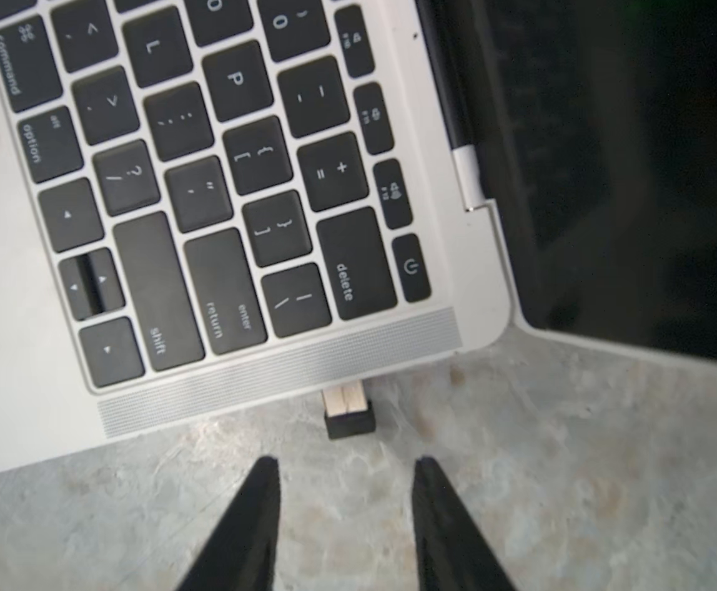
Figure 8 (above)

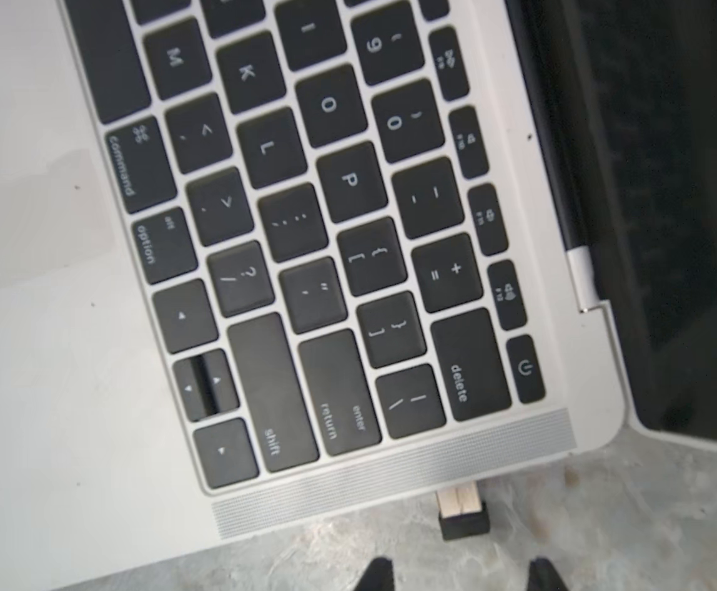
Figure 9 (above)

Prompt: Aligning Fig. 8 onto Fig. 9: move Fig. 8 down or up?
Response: down

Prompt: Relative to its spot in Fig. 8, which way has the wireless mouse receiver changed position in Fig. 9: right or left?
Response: right

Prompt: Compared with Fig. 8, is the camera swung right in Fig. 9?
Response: no

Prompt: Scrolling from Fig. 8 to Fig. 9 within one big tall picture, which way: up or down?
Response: up

